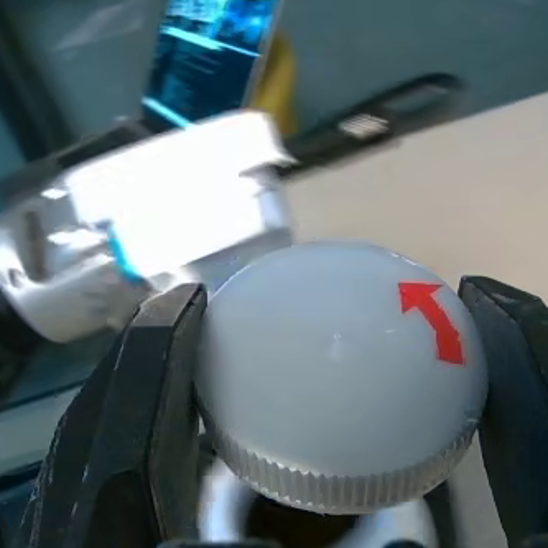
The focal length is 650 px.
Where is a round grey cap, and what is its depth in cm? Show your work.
Pixel: (331, 354)
Opposite edges: (198, 378), (486, 378)
Apparent size = 486 − 198 = 288 px
Actual size ≈ 4.8 cm
Distance from the camera = focal length × actual size / apparent size = 650 × 4.8 / 288 = 10.8 cm
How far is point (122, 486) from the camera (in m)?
0.077
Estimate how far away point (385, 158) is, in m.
0.660
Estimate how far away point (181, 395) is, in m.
0.099
